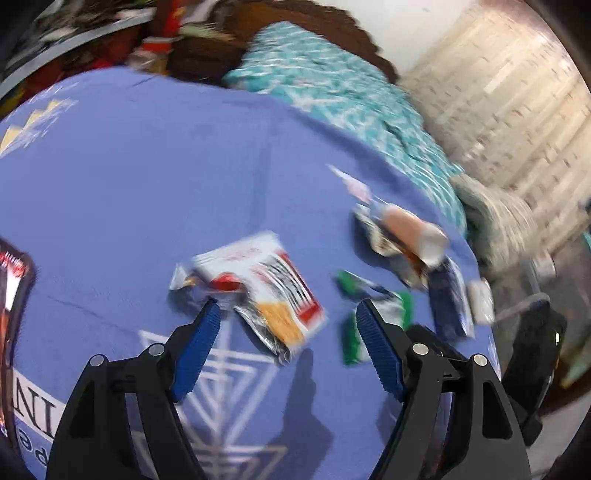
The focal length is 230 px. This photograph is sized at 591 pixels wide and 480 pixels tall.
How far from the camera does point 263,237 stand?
0.575 feet

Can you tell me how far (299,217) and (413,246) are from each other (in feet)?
0.48

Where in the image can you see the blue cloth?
(33, 406)

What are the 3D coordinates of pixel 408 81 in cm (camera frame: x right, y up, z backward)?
(119.2, 167.2, -157.4)

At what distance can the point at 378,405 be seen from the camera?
153mm

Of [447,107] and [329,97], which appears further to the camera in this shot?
[447,107]

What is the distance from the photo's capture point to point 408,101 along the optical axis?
1625mm

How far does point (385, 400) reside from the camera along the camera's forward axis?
0.16 meters

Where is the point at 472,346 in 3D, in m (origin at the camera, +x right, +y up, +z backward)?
(0.344, -0.185, -0.292)

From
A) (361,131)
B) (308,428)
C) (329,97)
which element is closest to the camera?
(308,428)

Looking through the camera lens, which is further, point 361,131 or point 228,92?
point 361,131

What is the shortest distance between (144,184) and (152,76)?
0.30m

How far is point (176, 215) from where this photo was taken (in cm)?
15.9

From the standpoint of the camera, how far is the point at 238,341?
0.439 feet

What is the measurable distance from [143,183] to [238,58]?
5.114ft

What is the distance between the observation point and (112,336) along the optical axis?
94 millimetres

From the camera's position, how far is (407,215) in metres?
0.27

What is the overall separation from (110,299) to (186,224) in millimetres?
80
